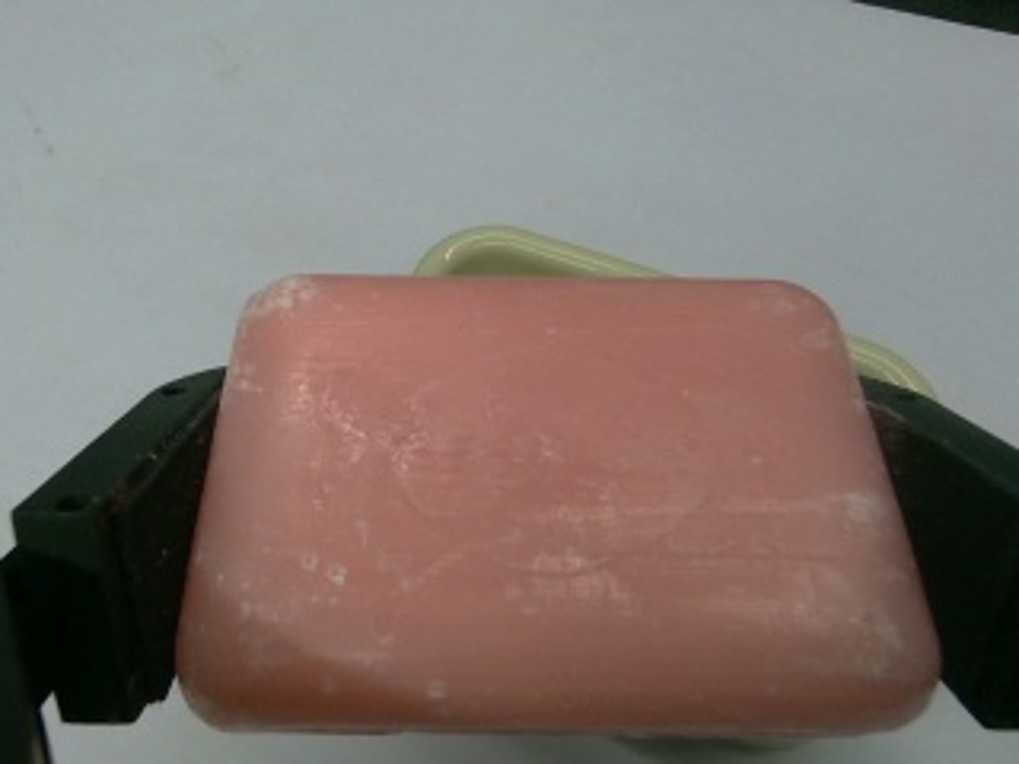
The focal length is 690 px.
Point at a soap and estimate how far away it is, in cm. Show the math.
Location: (552, 533)
Endpoints: (202, 506), (896, 506)
Size in the image = 896 - 202 = 694 px
Actual size ≈ 7.2 cm
Depth = focal length × actual size / size in the image = 690 × 7.2 / 694 = 7.2 cm
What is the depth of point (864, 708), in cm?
6.2
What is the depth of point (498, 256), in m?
0.174
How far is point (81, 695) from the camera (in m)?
0.067
